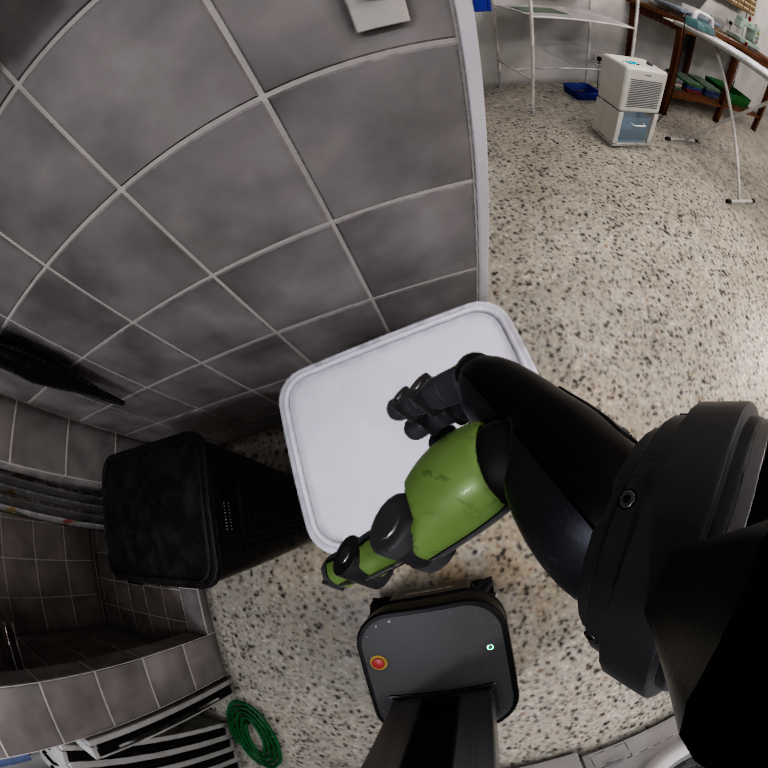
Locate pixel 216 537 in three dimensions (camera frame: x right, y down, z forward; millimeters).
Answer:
(-312, 286, 527)

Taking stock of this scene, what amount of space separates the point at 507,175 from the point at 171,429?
6.044ft

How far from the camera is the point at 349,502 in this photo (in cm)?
48.4

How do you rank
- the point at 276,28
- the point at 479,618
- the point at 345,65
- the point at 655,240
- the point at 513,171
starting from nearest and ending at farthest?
the point at 276,28
the point at 345,65
the point at 479,618
the point at 655,240
the point at 513,171

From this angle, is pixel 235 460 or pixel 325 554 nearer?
pixel 235 460

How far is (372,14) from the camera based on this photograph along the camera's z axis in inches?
6.60

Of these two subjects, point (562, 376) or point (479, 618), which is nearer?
point (479, 618)

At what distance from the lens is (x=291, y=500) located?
91.2cm

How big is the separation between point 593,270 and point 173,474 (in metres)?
1.516

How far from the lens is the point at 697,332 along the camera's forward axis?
91.2 centimetres

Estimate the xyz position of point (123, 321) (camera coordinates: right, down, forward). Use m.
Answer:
(-0.475, -0.114, 0.476)

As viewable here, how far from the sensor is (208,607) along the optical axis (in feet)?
3.389

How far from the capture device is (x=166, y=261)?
0.398 metres

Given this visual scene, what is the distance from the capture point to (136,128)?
20.9cm

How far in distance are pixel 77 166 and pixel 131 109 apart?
0.333 feet

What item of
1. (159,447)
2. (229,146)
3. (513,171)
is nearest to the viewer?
(229,146)

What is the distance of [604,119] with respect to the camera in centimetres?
120.7

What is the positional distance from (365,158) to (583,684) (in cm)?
147.9

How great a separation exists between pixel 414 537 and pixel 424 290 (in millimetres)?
576

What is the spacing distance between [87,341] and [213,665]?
4.212 feet

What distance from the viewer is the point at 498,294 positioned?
1.172 metres

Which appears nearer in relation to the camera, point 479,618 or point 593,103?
point 479,618

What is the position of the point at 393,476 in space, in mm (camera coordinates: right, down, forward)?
(14, 136, 482)
